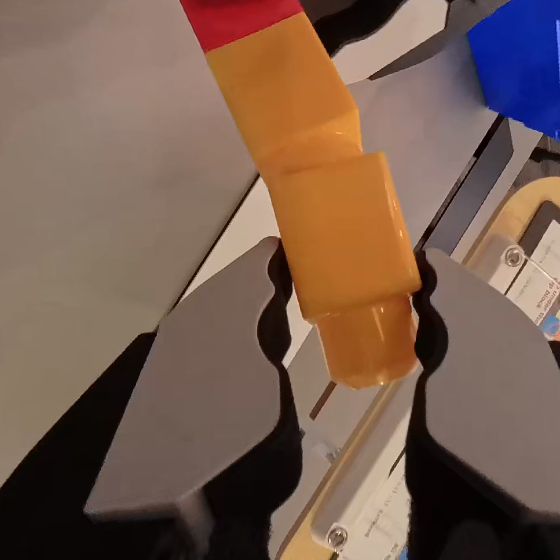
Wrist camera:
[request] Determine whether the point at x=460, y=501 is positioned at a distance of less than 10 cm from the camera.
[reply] yes
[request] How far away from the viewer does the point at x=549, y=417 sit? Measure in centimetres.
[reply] 7.1
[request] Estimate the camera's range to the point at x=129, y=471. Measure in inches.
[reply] 2.8
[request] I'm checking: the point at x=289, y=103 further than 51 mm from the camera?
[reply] yes
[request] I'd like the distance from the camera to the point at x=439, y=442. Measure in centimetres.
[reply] 7.0
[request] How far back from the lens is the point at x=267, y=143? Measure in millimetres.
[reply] 127
